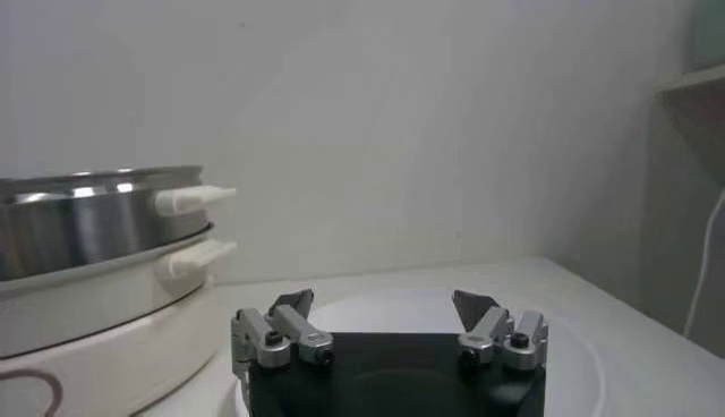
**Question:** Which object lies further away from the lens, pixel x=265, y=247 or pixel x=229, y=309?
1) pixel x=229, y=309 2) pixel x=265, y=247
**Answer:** 2

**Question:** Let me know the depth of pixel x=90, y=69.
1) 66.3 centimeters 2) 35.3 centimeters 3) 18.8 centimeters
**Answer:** 1

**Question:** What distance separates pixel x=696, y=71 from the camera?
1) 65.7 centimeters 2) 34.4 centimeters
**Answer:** 1

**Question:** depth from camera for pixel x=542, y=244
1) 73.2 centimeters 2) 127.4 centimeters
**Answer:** 1

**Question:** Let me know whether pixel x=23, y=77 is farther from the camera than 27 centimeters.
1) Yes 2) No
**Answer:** 1

